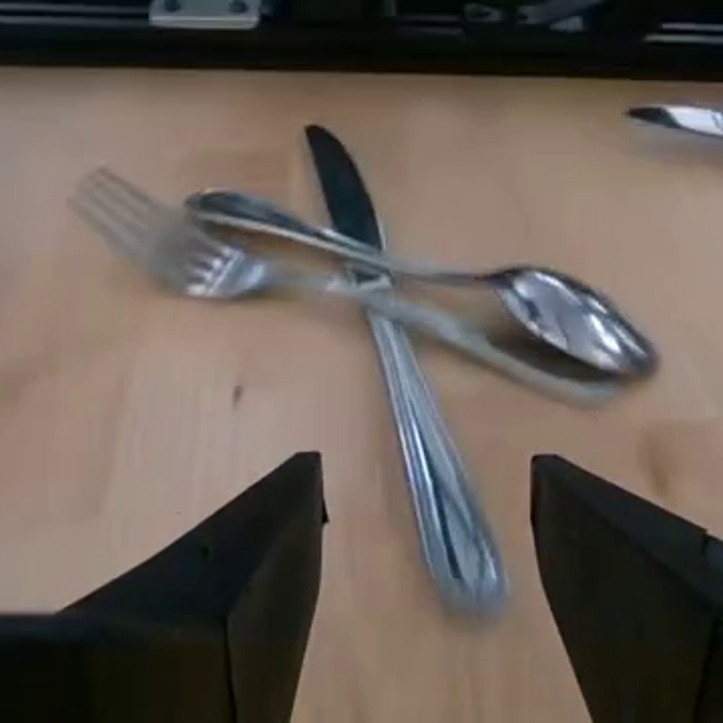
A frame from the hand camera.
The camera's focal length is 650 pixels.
To swap the knife at (404,382) and the spoon at (565,318), which way should someone at the camera slide the knife at (404,382), left or right?
Options: left | right
Answer: right
Trimming the picture from its right side, which would disappear sooner: the fork at (163,239) or the spoon at (565,318)?
Options: the fork | the spoon
Answer: the spoon
Which image half, right or left, should the arm drop a lid in so it is on the other side from the fork at (163,239)?
Options: right | left
Answer: right
Scanning the photo bottom row first and moving up, which gets encountered earlier, the fork at (163,239) or the knife at (404,382)?
Options: the knife | the fork
Answer: the knife
